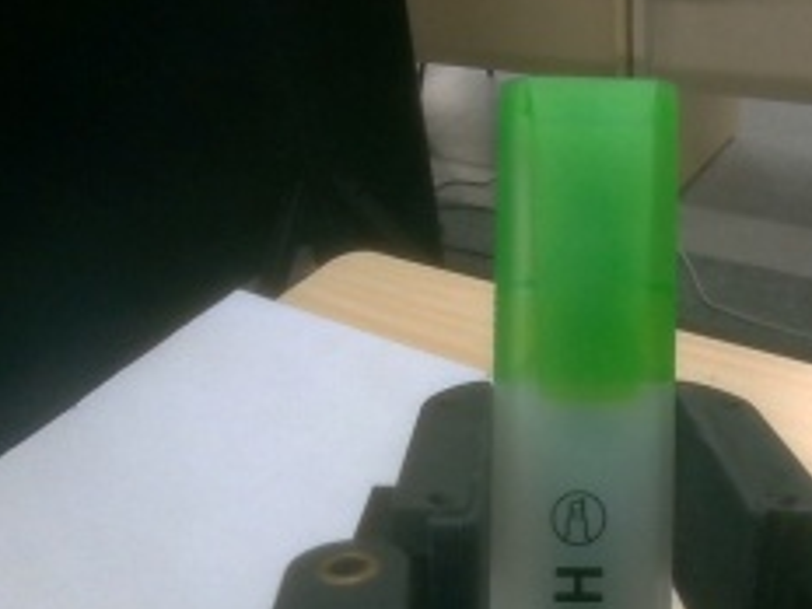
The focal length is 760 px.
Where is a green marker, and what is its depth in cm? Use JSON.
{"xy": [589, 180], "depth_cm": 8.3}
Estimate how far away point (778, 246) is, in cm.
172.7
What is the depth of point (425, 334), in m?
0.466
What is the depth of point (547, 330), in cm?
8.2
